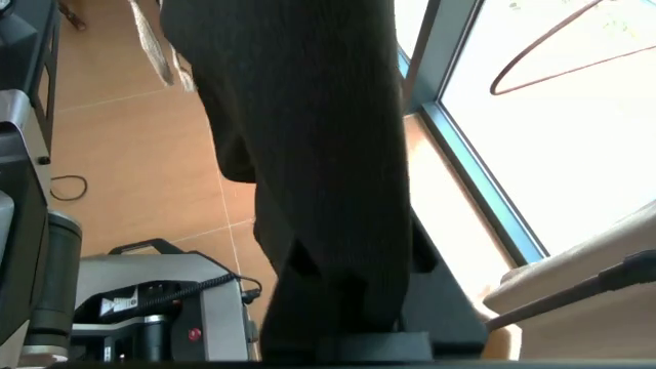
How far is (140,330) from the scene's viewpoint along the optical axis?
807 mm

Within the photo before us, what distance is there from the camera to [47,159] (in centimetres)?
38.2

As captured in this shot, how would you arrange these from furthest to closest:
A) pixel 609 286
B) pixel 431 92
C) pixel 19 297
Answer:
pixel 431 92 > pixel 609 286 > pixel 19 297

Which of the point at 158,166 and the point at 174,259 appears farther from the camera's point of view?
the point at 158,166

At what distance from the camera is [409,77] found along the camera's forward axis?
4.475 ft

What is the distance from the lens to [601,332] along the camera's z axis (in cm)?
71.0

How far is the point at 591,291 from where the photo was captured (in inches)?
17.00

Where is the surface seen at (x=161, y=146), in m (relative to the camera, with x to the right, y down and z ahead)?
(-0.692, -0.160, 1.396)

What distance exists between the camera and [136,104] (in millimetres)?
1513

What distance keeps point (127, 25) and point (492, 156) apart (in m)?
1.97

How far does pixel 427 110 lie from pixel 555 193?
604 mm

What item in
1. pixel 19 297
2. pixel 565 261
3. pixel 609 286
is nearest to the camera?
pixel 19 297

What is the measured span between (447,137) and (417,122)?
0.575 feet

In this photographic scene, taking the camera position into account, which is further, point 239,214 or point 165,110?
point 165,110

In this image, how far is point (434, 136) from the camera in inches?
56.31

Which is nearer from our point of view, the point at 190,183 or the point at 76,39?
the point at 190,183

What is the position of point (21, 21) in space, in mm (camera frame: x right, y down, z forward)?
(-399, -213, 429)

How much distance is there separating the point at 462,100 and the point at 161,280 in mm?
1248

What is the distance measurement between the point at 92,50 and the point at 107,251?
115.4 cm

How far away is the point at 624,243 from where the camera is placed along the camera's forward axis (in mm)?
595

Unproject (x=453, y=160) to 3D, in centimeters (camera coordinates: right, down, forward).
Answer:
(52.2, -9.5, 134.0)

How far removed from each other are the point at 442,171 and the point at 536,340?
0.66 meters

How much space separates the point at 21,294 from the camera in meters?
0.32
